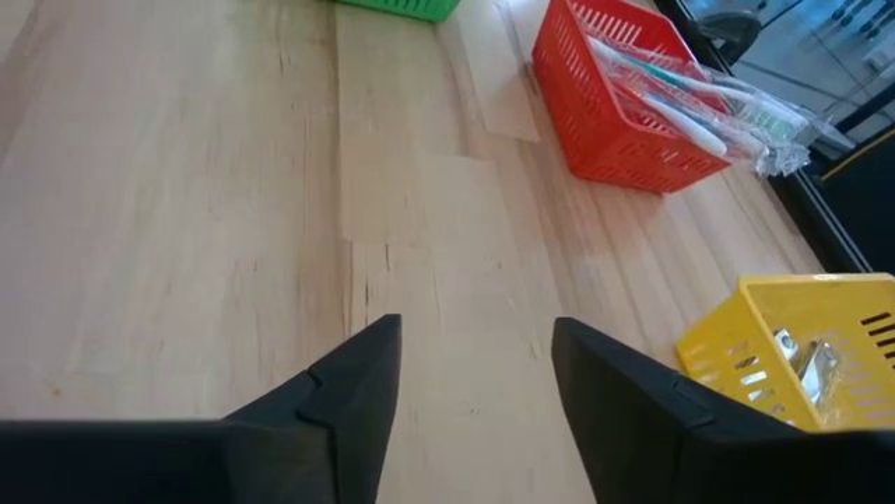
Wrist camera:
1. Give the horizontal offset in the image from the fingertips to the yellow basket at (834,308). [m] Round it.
0.23 meters to the right
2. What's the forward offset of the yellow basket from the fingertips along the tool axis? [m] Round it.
around 0.15 meters
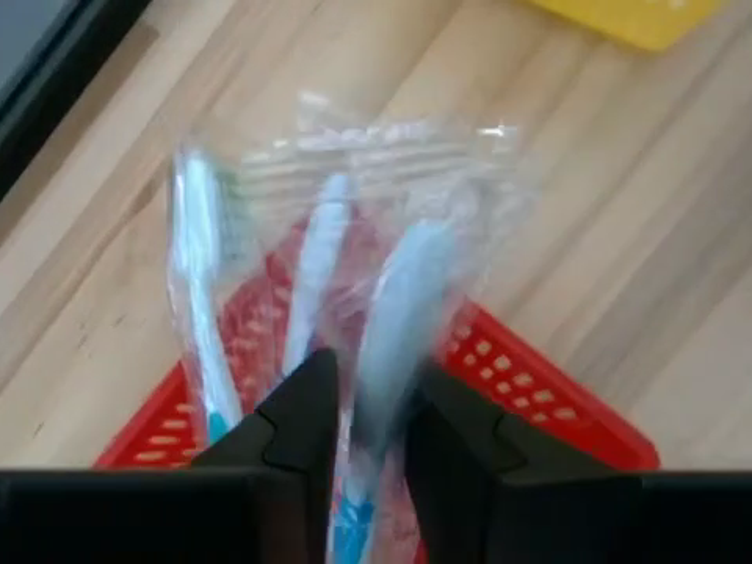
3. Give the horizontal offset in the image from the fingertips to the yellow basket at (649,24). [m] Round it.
0.10 meters to the right
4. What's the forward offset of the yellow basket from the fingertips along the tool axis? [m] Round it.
around 0.10 meters
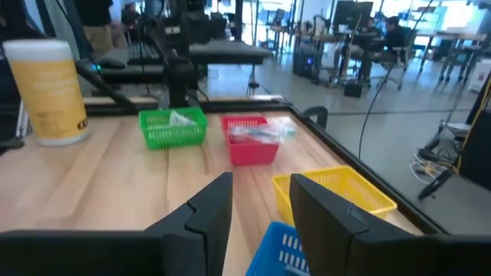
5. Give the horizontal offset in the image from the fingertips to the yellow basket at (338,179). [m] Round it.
0.15 meters to the right
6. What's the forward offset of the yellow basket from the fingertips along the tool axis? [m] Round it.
around 0.29 meters
